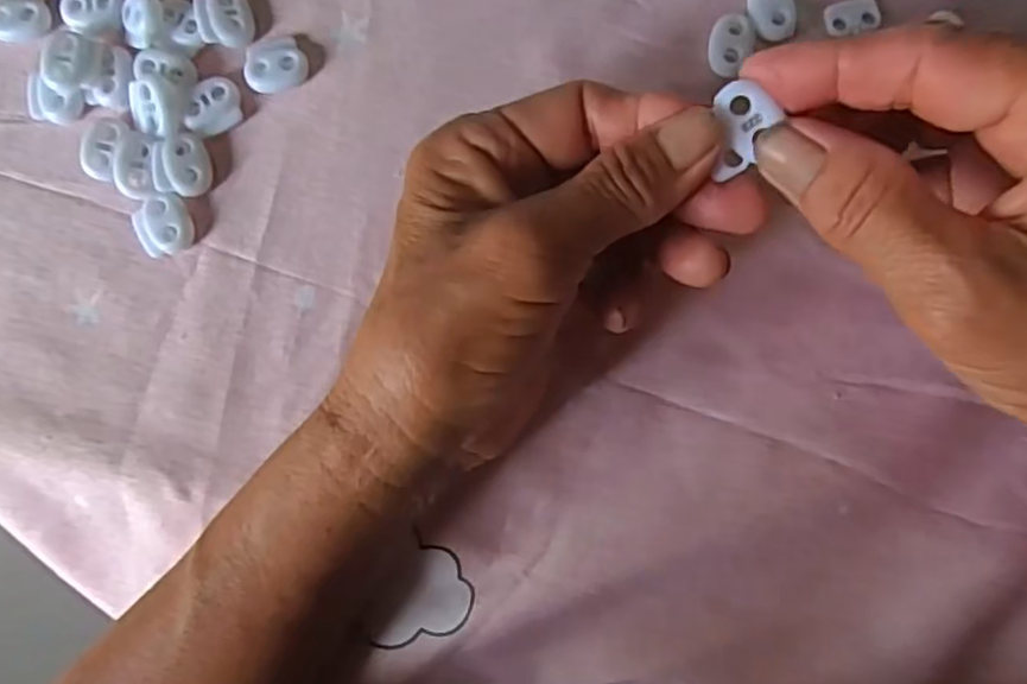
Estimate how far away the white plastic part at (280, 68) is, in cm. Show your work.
Opposite edges: (243, 65), (309, 65)
True size ≈ 2.4 cm
Apparent size = 309 − 243 = 66 px
Focal length ≈ 780 px
Distance from the camera = focal length × true size ÷ apparent size = 780 × 2.4 ÷ 66 = 28.4 cm
